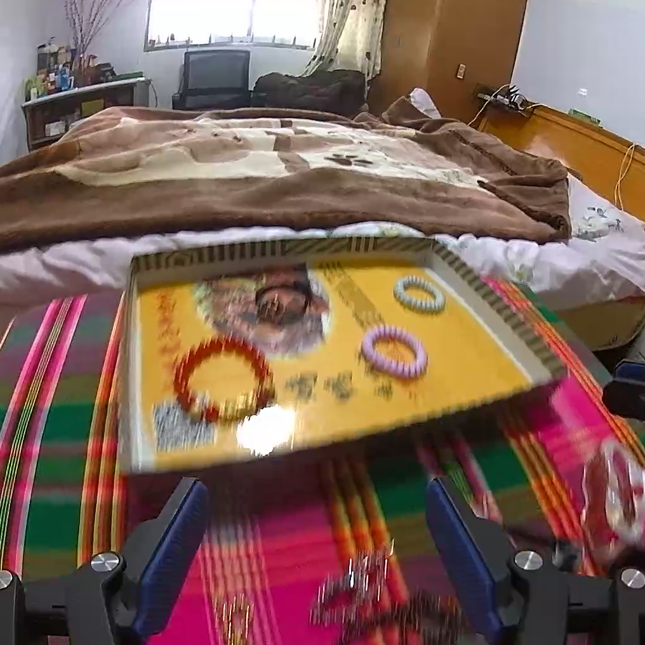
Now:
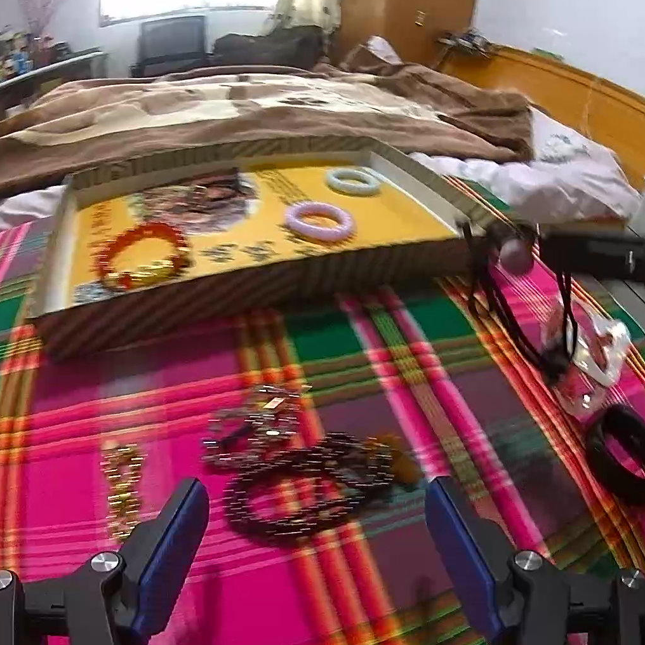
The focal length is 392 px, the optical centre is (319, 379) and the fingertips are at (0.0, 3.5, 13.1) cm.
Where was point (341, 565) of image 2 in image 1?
out of view
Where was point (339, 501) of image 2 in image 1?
out of view
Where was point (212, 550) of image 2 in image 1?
out of view
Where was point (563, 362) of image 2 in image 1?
[600, 512]
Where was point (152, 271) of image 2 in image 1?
[237, 410]
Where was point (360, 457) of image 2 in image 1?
[438, 612]
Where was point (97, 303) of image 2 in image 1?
[195, 467]
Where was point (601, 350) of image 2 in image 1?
[631, 501]
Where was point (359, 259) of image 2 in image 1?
[441, 418]
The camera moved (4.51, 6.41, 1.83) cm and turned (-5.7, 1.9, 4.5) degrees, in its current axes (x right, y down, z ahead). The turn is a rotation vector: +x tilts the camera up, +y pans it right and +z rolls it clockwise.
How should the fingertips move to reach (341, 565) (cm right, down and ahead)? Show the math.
Match in image 1: out of view, so can't triangulate
Depth by eye ≈ 13.4 cm
Right of the camera ≈ 0.8 cm
Down from the camera ≈ 6.9 cm
From the fingertips = (right, down, depth) - fingertips = (0.8, 6.9, 13.4) - (0.0, 3.5, 13.1) = (0.8, 3.4, 0.3) cm
Is that point where the fingertips would close? no
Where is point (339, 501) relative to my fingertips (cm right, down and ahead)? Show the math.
Match in image 1: out of view, so can't triangulate
Depth by eye ≈ 15.1 cm
Right of the camera = (x - centre x) * depth / focal length = (339 - 319) * 15.1 / 392 = 0.8 cm
Down from the camera = (y - centre y) * depth / focal length = (501 - 379) * 15.1 / 392 = 4.7 cm
From the fingertips = (right, down, depth) - fingertips = (0.8, 4.7, 15.1) - (0.0, 3.5, 13.1) = (0.8, 1.2, 2.0) cm
Is that point where the fingertips would close? no
